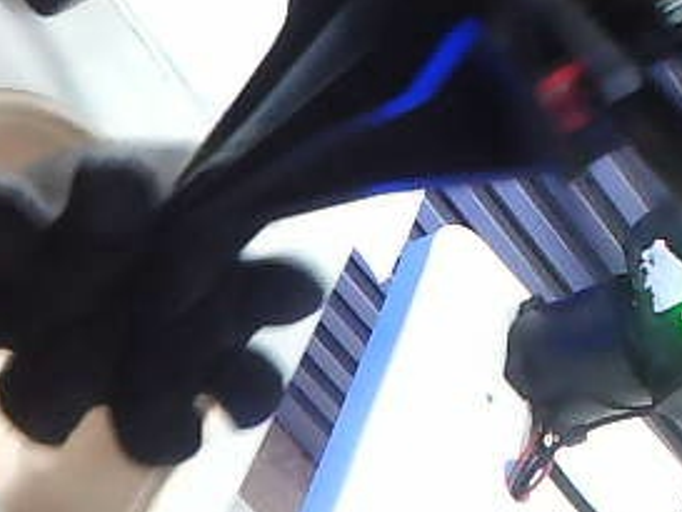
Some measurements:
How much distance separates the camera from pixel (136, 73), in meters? Pixel (136, 73) sits about 0.425 m away.
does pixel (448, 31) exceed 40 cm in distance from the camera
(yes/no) No.
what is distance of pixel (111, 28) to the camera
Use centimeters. Its depth is about 42.1 cm.
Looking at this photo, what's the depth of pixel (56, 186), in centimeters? Pixel (56, 186) sits about 25.2 cm away.
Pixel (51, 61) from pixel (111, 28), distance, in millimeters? About 34 mm.
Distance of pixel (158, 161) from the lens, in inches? 10.1 in from the camera.
